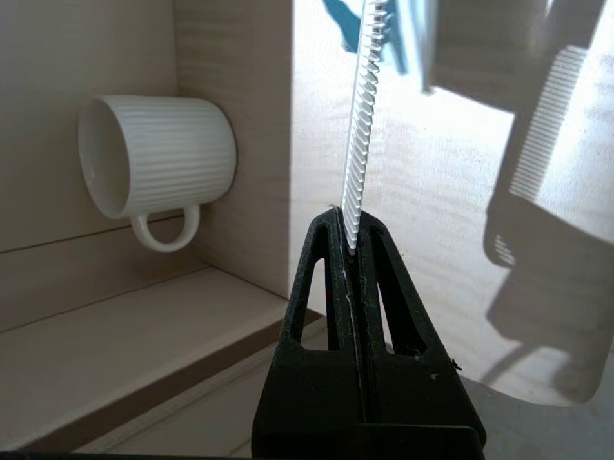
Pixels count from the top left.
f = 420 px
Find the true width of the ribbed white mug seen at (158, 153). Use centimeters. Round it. 12
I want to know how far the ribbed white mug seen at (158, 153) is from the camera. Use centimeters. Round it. 30
